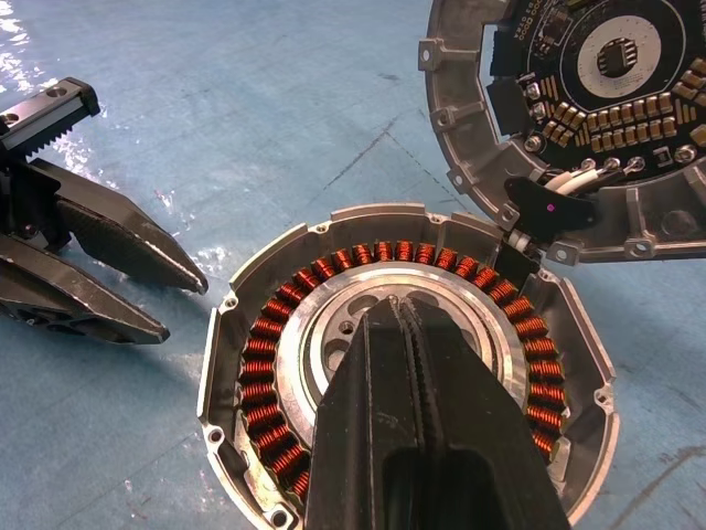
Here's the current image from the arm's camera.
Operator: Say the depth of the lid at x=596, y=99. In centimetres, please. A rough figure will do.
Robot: The camera is 10 cm from the lid at x=596, y=99.
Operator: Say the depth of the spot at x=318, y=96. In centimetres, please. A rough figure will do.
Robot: The camera is 25 cm from the spot at x=318, y=96.
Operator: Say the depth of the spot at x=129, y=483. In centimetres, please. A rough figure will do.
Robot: The camera is 12 cm from the spot at x=129, y=483.
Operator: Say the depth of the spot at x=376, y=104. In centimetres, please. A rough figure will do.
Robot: The camera is 24 cm from the spot at x=376, y=104.
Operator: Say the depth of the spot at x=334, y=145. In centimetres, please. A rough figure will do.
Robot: The camera is 22 cm from the spot at x=334, y=145.
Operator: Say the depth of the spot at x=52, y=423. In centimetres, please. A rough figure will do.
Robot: The camera is 13 cm from the spot at x=52, y=423.
